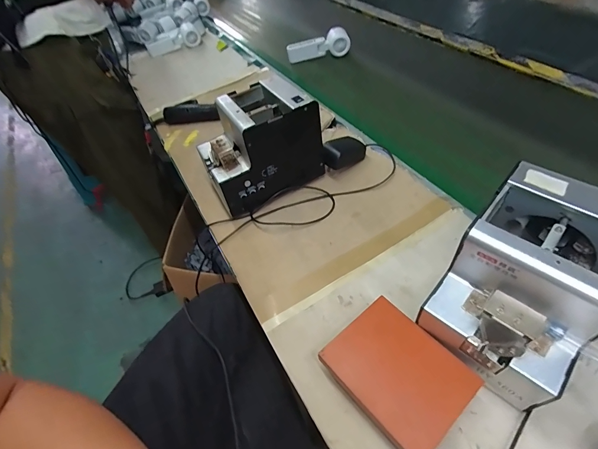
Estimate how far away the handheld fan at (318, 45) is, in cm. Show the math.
Edges: (289, 61), (349, 37)
Physical size: about 17.9 cm
Size in the image = sqrt((349 - 289)^2 + (61 - 37)^2) = 65 px
Focal length: about 330 px
Distance = focal length * physical size / size in the image = 330 * 17.9 / 65 = 90.9 cm
